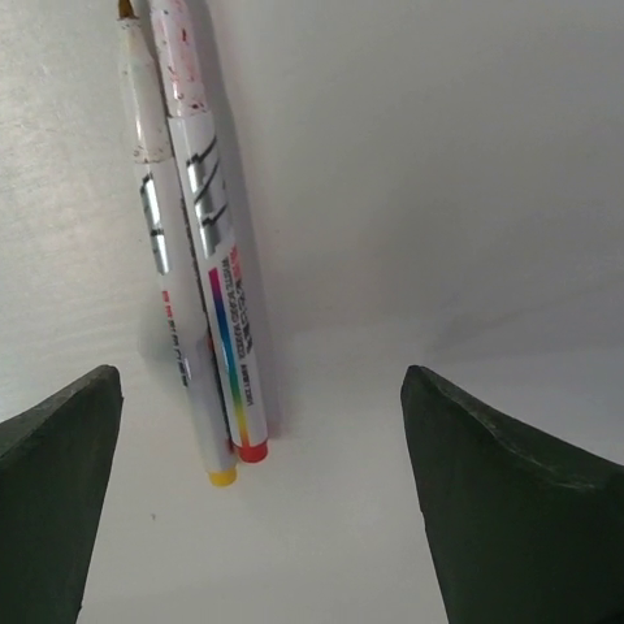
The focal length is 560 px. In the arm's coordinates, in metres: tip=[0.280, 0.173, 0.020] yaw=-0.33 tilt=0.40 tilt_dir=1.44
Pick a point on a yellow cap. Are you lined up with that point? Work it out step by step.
Yellow cap: pixel (224, 480)
Going straight down, the gripper lands at: (264, 365)
Error right in the picture ≈ -0.012 m
Error up in the picture ≈ -0.040 m
Picture right, in the arm's axes = (cos(yaw), sin(yaw)) = (cos(-0.33), sin(-0.33)) = (0.946, -0.324)
Picture up, in the arm's axes = (-sin(yaw), cos(yaw)) = (0.324, 0.946)
Move = error right · picture right + error up · picture up = -0.012 · (0.946, -0.324) + (-0.040) · (0.324, 0.946) = (-0.024, -0.034) m
Target = tip + move = (0.280, 0.173) + (-0.024, -0.034) = (0.256, 0.139) m
Distance to move = √((-0.024)² + (-0.034)²) = 0.042 m
Lined up (within 0.02 m)? 0.042 ≥ 0.02, so no
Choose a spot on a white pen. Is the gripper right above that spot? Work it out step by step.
White pen: pixel (185, 91)
Going straight down, the gripper lands at: (264, 365)
Error right in the picture ≈ -0.017 m
Error up in the picture ≈ 0.070 m
Picture right, in the arm's axes = (cos(yaw), sin(yaw)) = (cos(-0.33), sin(-0.33)) = (0.946, -0.324)
Picture up, in the arm's axes = (-sin(yaw), cos(yaw)) = (0.324, 0.946)
Move = error right · picture right + error up · picture up = -0.017 · (0.946, -0.324) + 0.070 · (0.324, 0.946) = (0.007, 0.072) m
Target = tip + move = (0.280, 0.173) + (0.007, 0.072) = (0.287, 0.245) m
Distance to move = √(0.007² + 0.072²) = 0.072 m
Lined up (within 0.02 m)? 0.072 ≥ 0.02, so no
